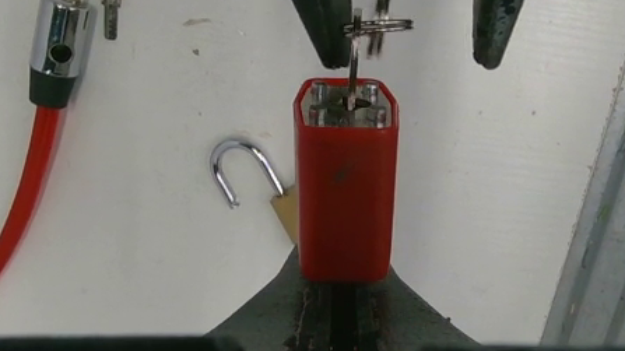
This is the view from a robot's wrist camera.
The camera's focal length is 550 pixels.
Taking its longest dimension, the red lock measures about four centimetres.
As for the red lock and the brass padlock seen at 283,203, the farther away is the brass padlock.
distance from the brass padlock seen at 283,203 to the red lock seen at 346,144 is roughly twenty-three centimetres
